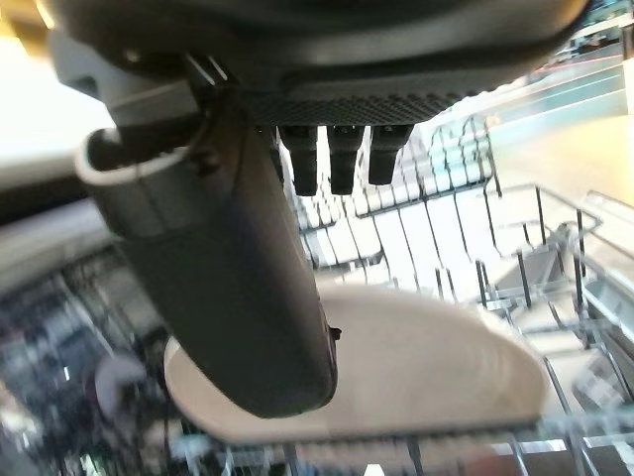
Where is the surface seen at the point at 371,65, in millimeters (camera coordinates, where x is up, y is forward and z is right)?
(29, 49, 9)

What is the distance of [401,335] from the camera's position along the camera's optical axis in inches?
7.45

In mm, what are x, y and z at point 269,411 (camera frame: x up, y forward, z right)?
(-46, 84, -13)

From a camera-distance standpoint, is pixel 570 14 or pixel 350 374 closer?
pixel 570 14

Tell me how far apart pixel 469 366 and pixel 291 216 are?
0.183m

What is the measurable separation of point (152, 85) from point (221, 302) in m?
0.038

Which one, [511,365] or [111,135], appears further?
[511,365]

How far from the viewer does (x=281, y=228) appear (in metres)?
0.064

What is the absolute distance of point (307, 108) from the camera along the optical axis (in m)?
0.067

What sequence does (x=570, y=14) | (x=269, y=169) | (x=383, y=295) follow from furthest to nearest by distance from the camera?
(x=383, y=295) > (x=269, y=169) > (x=570, y=14)

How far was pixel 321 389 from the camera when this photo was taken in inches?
3.24

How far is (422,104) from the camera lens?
0.068 metres

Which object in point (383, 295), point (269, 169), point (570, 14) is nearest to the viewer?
point (570, 14)

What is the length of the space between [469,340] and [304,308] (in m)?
0.165

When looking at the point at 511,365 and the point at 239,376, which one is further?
the point at 511,365

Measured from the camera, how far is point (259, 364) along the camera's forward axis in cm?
7.0

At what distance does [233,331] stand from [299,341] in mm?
16

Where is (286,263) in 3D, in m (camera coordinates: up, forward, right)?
(-0.004, 0.064, -0.006)

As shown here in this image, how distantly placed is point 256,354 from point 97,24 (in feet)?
0.207

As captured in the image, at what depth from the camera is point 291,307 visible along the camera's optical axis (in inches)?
2.55

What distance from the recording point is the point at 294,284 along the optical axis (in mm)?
66

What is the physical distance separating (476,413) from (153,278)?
0.737 feet

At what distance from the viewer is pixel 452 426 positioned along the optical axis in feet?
0.665
